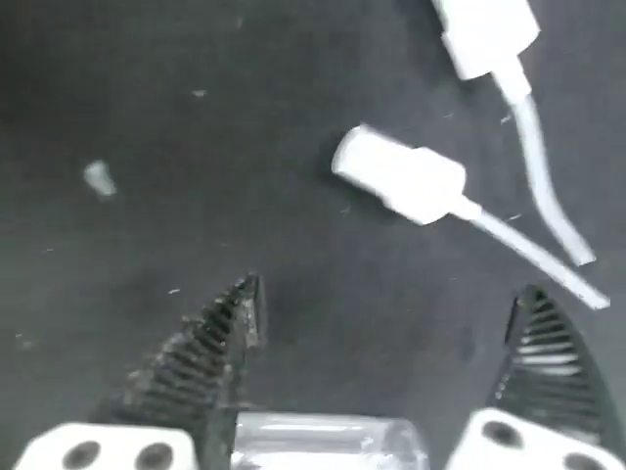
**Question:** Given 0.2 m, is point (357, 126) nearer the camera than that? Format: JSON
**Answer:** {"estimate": true}

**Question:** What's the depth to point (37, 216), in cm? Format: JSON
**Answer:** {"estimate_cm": 14.9}

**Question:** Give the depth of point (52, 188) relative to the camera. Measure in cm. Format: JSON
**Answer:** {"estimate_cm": 14.7}

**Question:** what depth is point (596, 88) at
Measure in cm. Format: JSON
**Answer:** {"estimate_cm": 18.1}

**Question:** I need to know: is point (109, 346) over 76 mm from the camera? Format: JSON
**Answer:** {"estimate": true}

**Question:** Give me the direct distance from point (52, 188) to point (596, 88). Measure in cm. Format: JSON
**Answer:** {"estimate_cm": 20.9}

